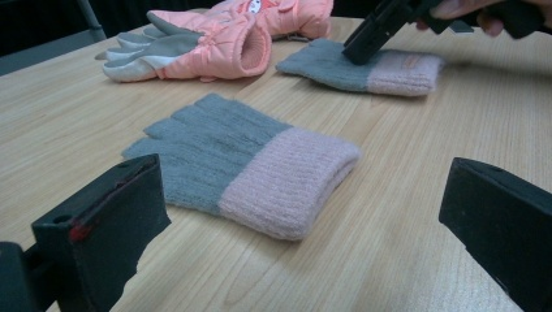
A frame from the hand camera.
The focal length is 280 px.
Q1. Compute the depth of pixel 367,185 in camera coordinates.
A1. 17.2 cm

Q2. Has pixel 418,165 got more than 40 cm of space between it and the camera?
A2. No

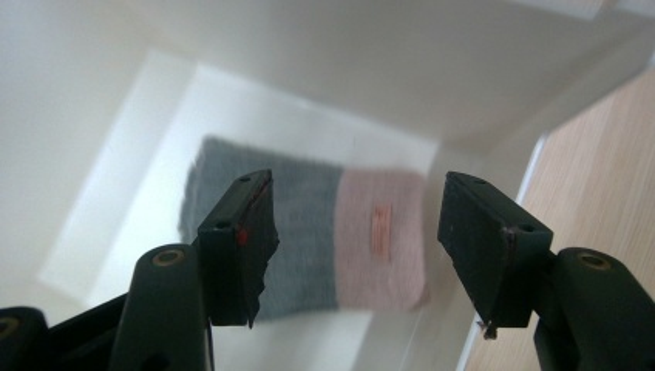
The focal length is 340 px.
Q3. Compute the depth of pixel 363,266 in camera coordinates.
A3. 22.0 cm

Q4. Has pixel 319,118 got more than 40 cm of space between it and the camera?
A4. No

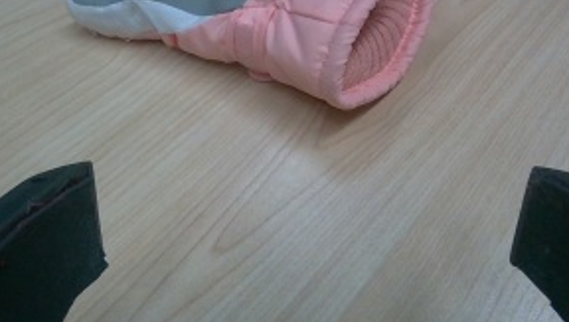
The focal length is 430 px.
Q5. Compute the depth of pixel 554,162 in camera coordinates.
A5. 16.3 cm

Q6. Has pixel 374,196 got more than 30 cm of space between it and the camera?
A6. No

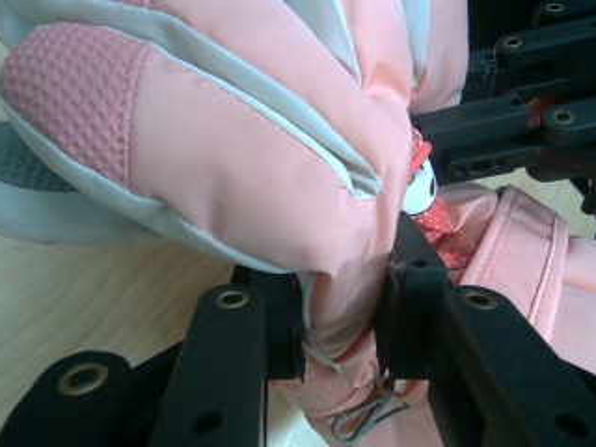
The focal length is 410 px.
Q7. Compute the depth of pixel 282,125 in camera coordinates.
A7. 7.6 cm

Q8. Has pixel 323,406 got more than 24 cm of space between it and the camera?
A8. No

